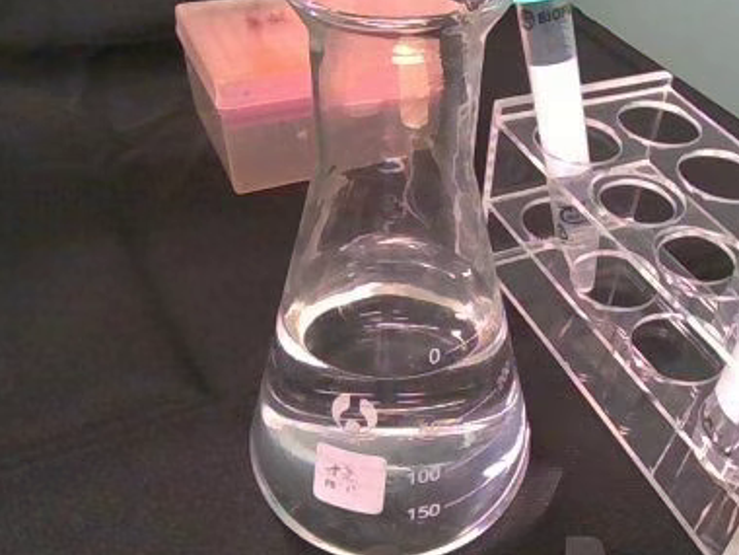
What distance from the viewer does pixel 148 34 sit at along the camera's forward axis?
46.7 centimetres

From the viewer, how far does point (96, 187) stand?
1.153 feet

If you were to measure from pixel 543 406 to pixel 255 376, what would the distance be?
0.324ft

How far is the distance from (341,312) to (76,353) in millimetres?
137

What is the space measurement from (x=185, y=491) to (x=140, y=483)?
0.014 m

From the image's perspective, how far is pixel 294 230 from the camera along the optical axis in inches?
12.91

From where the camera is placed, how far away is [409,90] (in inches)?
5.53

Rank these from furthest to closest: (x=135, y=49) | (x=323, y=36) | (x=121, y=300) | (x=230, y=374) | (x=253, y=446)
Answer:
(x=135, y=49) → (x=121, y=300) → (x=230, y=374) → (x=253, y=446) → (x=323, y=36)

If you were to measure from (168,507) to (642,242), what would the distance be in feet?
0.520

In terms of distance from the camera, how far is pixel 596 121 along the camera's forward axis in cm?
26.7

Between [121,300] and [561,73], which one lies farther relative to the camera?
[121,300]

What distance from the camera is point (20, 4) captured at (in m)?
0.493

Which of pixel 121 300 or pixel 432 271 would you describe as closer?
pixel 432 271

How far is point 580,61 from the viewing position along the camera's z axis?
45.5cm

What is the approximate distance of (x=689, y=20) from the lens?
0.751 metres

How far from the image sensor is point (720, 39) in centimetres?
72.1

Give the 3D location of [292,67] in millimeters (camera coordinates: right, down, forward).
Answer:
(-32, -89, 332)

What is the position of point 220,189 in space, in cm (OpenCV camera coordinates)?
(-6.5, -3.8, 35.0)

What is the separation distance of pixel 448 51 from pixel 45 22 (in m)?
0.411

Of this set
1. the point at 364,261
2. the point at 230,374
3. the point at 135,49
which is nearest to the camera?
the point at 364,261

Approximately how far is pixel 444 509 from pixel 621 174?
0.423 feet

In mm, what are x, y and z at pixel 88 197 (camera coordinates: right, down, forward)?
(-120, -34, 346)

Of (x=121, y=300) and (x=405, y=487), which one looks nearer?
(x=405, y=487)
